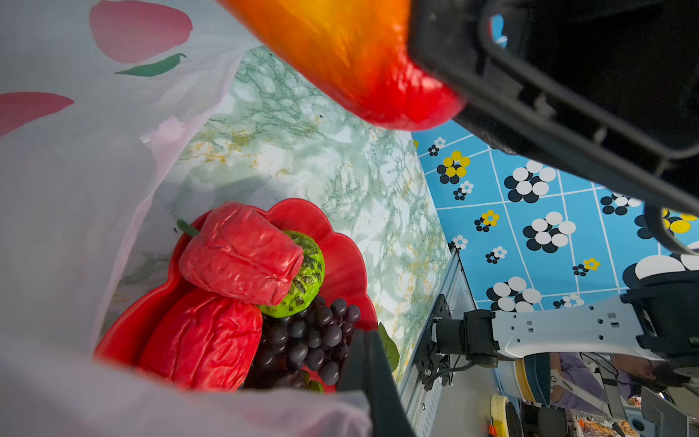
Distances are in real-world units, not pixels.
Distance (the spot at (253, 281), the spot at (564, 337)) - 0.461 metres
nearer item, the spot at (451, 160) vs the spot at (253, 281) - the spot at (253, 281)
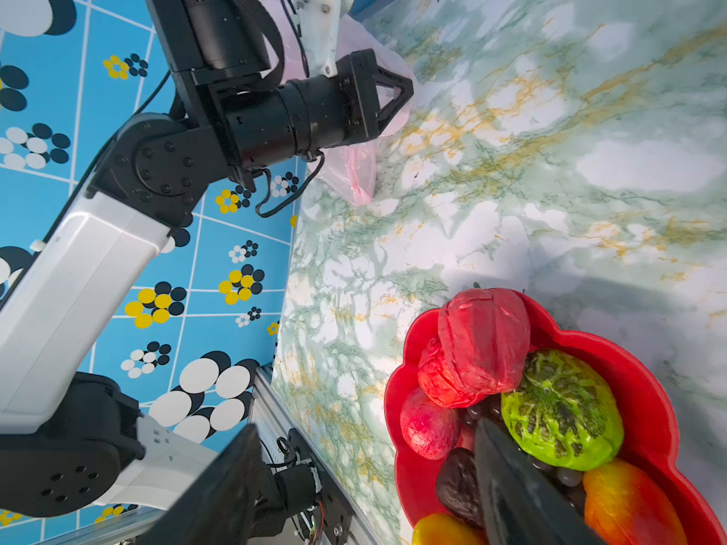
Distance (the spot at (85, 39), the spot at (521, 228)) - 0.677 metres
nearer item, the spot at (417, 480) vs the spot at (697, 30) - the spot at (697, 30)
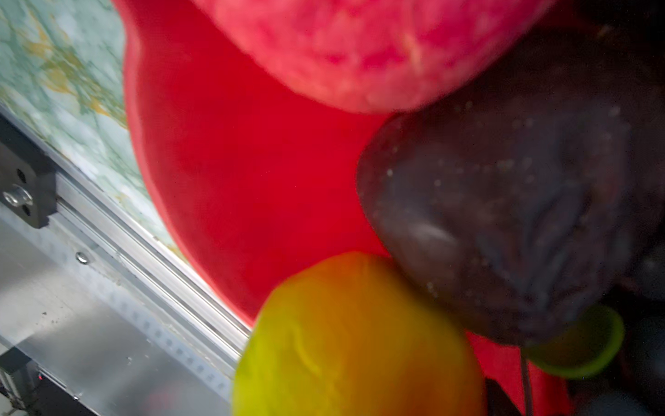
Distance (the spot at (139, 94), the spot at (201, 95)) - 0.011 metres
nearer item, the spot at (227, 85) vs the spot at (105, 243) - the spot at (227, 85)
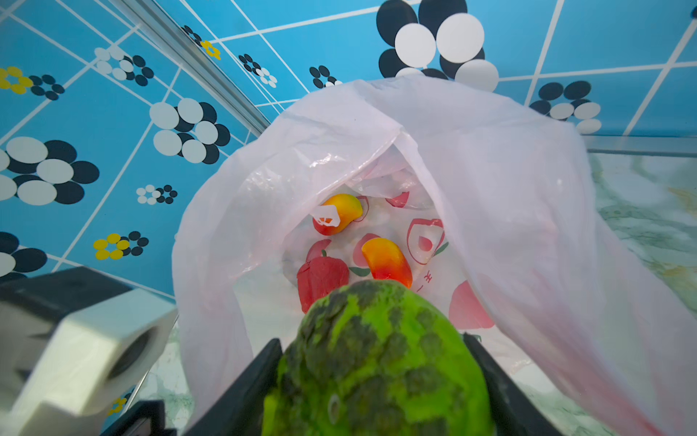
Distance (the spot at (183, 49), the spot at (627, 139)) - 0.727 metres
nearer item, the spot at (627, 139) vs the spot at (296, 67) - the spot at (627, 139)
